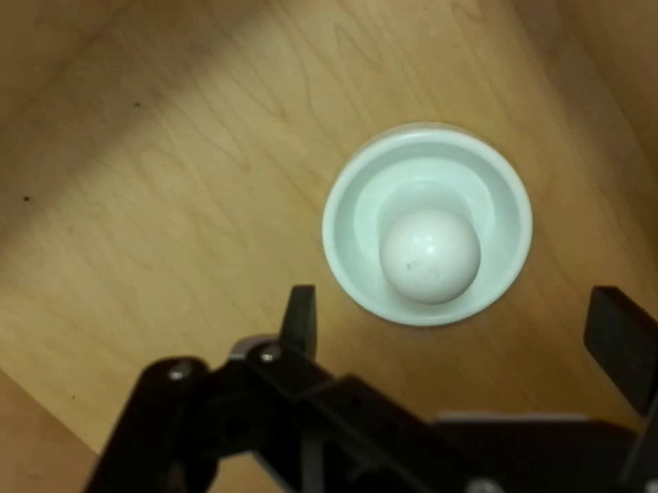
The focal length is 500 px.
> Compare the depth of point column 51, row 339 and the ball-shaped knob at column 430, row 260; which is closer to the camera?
The ball-shaped knob at column 430, row 260
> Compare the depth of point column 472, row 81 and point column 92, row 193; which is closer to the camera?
Point column 472, row 81
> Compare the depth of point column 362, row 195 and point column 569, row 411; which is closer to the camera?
Point column 362, row 195
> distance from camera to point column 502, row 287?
256 mm
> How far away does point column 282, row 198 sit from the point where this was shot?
259 mm
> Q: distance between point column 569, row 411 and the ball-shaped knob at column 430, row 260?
149 mm
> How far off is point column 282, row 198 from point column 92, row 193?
99 mm
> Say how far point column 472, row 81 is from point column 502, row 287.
104 mm
